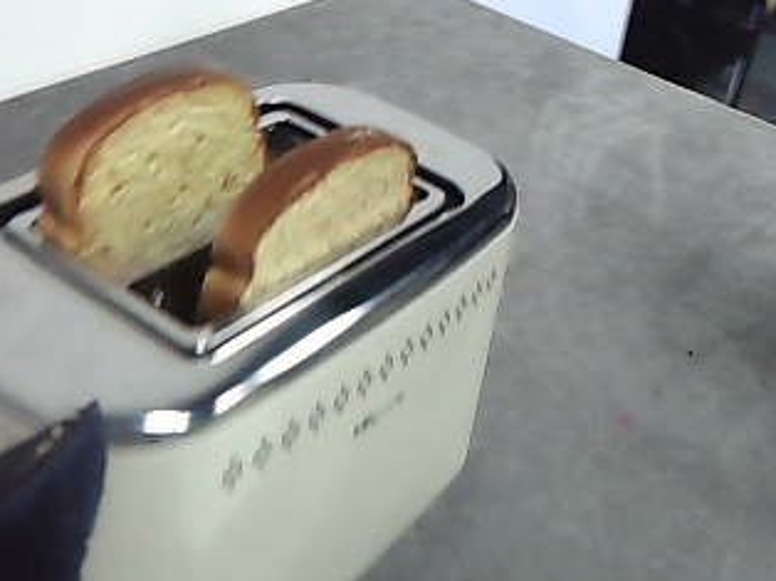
Give the true size of the bread at pixel <142, 174> along its longest axis.
a) 28.1 cm b) 16.8 cm c) 10.1 cm d) 47.0 cm
c
Judging by the image, how wide do you think the bread at pixel <142, 174> is?
a) 6.6 cm b) 11.0 cm
a
How far away from the viewer does the bread at pixel <142, 174> sit?
a) 43.9 cm b) 113.4 cm c) 70.6 cm d) 182.1 cm
a
